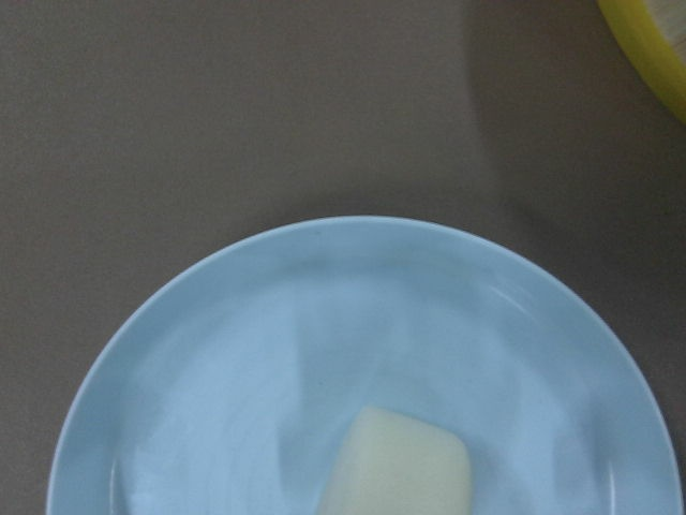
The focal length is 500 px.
The depth of the point at (59, 131) is 6.5in.
From where the picture was taken, the point at (209, 104) is about 6.5in away.
The direct distance between the point at (676, 282) and the point at (11, 133) works out to 8.9in.
The distance separating the point at (209, 104) and the point at (220, 439) is roughly 4.3in.
As far as I can tell, the point at (403, 195) is 6.5in from the camera.
In camera coordinates, the point at (109, 152) has a depth of 6.5in.
Along the camera's viewing axis, the point at (220, 439) is 6.3in out.
